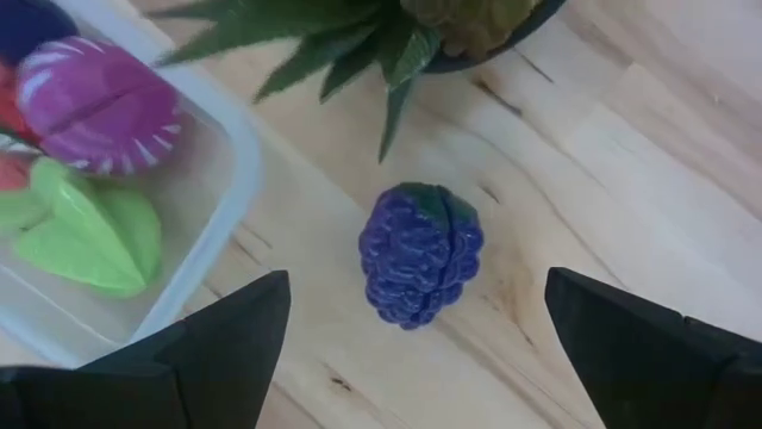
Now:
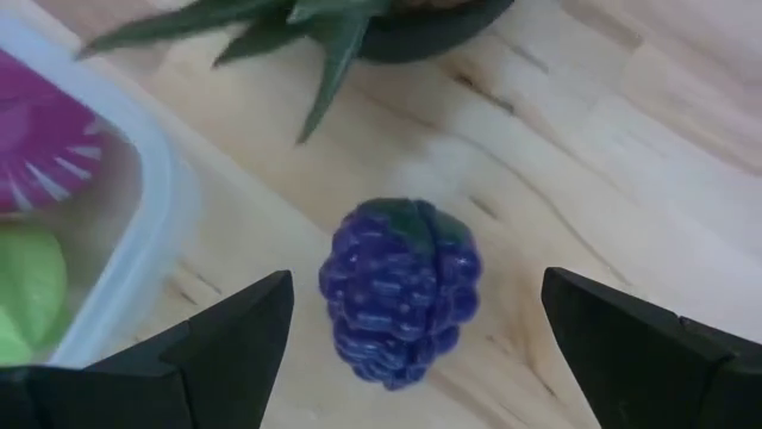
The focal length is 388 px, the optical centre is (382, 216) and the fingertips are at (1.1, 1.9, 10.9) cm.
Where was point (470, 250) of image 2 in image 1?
[476, 227]
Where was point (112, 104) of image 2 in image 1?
[214, 103]
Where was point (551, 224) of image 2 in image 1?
[543, 210]
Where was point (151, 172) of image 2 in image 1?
[242, 161]
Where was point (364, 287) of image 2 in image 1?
[395, 250]
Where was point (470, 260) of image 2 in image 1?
[475, 235]
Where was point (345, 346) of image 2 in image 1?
[376, 293]
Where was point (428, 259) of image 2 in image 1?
[444, 233]
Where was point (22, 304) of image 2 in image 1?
[135, 247]
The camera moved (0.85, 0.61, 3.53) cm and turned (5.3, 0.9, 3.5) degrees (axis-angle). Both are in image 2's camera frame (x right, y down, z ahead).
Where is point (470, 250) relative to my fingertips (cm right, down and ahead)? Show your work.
In image 1: (476, 227)
Lens distortion: small
With the camera's turn undone = (476, 227) rotated by (-5.3, -0.9, -3.5) degrees = (472, 257)
Shift in y = 257 - 250 = 7 px, too small to triangulate
Depth ≈ 11.1 cm
Right of the camera = (x - centre x) × depth / focal length = (470 - 382) × 11.1 / 388 = 2.5 cm
Down from the camera = (y - centre y) × depth / focal length = (250 - 216) × 11.1 / 388 = 1.0 cm
From the fingertips = (right, down, depth) - fingertips = (2.5, 1.0, 11.1) - (1.1, 1.9, 10.9) = (1.4, -0.9, 0.2) cm
Between the fingers? yes
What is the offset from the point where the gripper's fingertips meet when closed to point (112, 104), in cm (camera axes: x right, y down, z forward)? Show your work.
In image 1: (214, 103)
Lens distortion: small
With the camera's turn undone = (214, 103) rotated by (-5.3, -0.9, -3.5) degrees = (205, 151)
Shift in x = 205 - 112 = 93 px
Pixels from centre = 205 - 382 = -177 px
Depth = (focal length × move right - pixels from centre × move ahead) / shift = (388 × 0.85 - (-177) × 3.53) / 93 = (329.8 - (-624.81)) / 93 = 954.61 / 93 = 10.3 cm
Right of the camera = (x - centre x) × depth / focal length = (112 - 382) × 10.3 / 388 = -7.2 cm
Down from the camera = (y - centre y) × depth / focal length = (104 - 216) × 10.3 / 388 = -3.0 cm
From the fingertips = (right, down, depth) - fingertips = (-7.2, -3.0, 10.3) - (1.1, 1.9, 10.9) = (-8.3, -4.9, -0.6) cm
Between the fingers? no
